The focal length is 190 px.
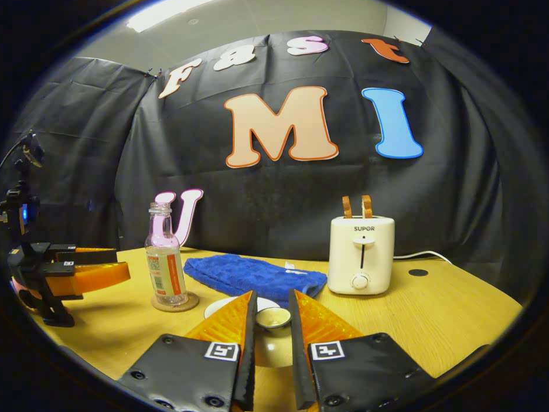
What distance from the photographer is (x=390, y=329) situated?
0.171m

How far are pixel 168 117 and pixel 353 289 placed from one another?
1145mm

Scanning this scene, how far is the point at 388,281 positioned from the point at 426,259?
0.317 meters

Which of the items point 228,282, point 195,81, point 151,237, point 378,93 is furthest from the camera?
point 195,81

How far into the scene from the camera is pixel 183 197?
749mm

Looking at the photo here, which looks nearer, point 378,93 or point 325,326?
point 325,326

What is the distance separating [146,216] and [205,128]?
582 mm

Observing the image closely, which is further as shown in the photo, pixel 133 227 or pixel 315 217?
pixel 133 227

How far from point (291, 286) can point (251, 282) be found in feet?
0.295

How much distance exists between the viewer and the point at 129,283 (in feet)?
1.043

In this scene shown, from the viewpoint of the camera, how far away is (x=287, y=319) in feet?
0.344

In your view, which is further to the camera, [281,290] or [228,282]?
[228,282]

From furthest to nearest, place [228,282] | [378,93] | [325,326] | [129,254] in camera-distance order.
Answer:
[129,254] → [378,93] → [228,282] → [325,326]

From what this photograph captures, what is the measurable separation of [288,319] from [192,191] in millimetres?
741

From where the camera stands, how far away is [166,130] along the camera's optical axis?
798 millimetres

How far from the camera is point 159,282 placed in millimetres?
247

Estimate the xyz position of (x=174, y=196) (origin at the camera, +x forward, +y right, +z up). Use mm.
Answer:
(771, -453, 55)

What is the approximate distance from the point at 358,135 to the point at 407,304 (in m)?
0.542

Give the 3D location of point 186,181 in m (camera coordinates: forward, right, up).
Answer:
(0.751, -0.383, 0.121)

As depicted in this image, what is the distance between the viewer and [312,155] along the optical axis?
0.576 metres

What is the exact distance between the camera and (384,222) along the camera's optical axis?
0.941ft

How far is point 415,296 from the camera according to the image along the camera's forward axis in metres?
0.245

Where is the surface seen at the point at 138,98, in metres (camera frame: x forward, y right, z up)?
(0.873, -0.985, 0.905)
